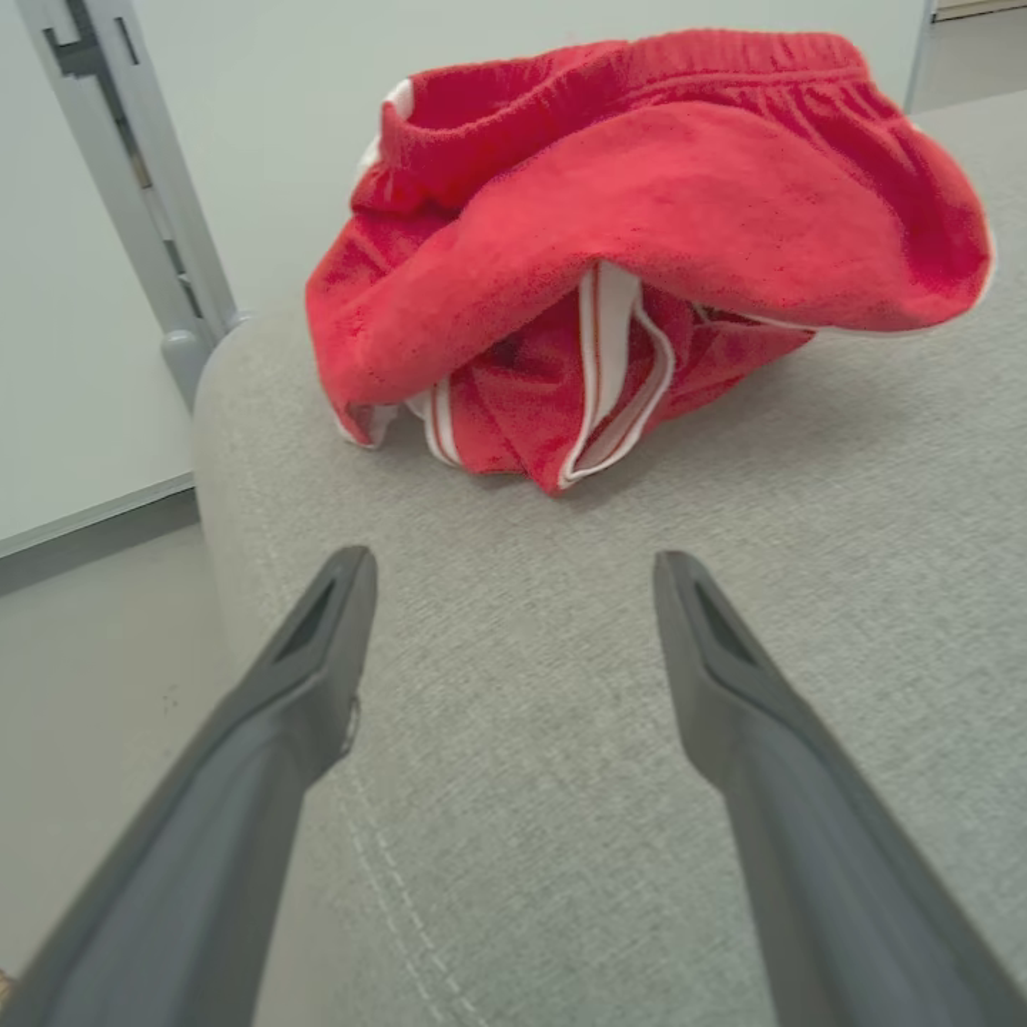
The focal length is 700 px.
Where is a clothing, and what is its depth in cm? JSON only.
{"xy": [642, 204], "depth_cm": 19.8}
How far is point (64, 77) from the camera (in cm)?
56.4
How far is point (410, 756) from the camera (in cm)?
20.9
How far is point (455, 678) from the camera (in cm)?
21.7
